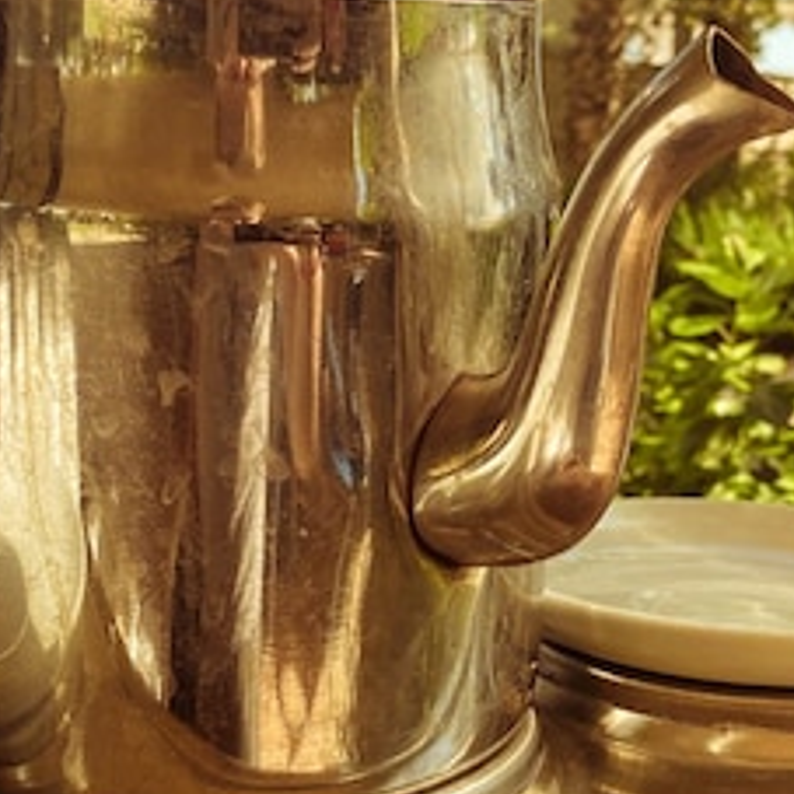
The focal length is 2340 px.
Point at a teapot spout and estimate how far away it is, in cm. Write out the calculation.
Location: (582, 323)
Edge pixels: (463, 561), (729, 43)
Apparent span = sqrt((729 - 463)^2 + (561 - 43)^2) = 582 px
Real span: about 16.7 cm
Distance from the camera = focal length * real span / apparent span = 2340 * 16.7 / 582 = 67.1 cm
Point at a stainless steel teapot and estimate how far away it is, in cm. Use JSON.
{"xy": [250, 344], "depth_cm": 62.5}
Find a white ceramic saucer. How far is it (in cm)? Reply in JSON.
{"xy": [778, 596], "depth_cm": 84.6}
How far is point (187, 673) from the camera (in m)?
0.639
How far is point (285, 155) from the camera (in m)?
0.629
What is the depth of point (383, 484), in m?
0.648
